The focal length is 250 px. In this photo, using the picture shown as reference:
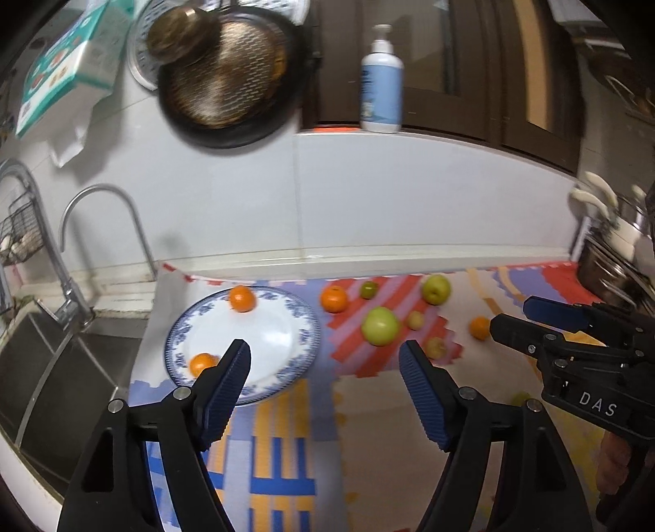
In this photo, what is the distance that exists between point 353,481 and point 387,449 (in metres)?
0.05

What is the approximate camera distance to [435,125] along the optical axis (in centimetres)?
36.5

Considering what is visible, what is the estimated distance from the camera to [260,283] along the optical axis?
1.383 feet

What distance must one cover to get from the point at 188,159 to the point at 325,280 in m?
0.30

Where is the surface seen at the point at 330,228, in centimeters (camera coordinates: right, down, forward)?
(1.0, -8.0, 40.1)

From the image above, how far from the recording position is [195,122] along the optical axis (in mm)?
254

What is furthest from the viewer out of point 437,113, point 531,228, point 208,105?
point 531,228

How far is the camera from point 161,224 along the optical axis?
0.37 metres

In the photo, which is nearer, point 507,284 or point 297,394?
point 297,394

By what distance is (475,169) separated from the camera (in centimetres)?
34.6

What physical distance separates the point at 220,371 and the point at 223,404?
14 mm

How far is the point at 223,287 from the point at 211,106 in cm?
28.8

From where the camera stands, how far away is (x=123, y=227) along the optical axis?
0.36 metres

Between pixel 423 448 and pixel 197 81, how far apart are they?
49.7cm

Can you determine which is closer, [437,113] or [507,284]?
[437,113]

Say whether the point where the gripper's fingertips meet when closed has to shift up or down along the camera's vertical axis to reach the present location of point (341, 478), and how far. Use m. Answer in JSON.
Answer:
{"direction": "down", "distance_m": 0.150}

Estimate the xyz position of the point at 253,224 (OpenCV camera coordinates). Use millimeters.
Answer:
(-114, -87, 387)

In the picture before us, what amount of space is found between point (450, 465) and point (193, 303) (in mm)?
414

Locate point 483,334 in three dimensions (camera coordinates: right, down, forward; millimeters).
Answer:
(227, 80, 300)

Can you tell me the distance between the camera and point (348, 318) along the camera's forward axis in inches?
14.32

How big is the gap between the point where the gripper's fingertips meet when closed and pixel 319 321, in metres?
0.23

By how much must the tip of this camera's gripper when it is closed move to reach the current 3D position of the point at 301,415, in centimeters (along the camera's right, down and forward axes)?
(-2.4, 11.0, 10.7)

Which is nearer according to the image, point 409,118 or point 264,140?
point 264,140

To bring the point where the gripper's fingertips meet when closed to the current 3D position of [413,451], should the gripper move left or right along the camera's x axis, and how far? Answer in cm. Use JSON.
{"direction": "right", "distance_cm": 8.9}

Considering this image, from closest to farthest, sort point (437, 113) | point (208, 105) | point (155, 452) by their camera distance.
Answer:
point (155, 452), point (208, 105), point (437, 113)

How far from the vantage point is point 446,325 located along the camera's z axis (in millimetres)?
340

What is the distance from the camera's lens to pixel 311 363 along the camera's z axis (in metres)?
0.30
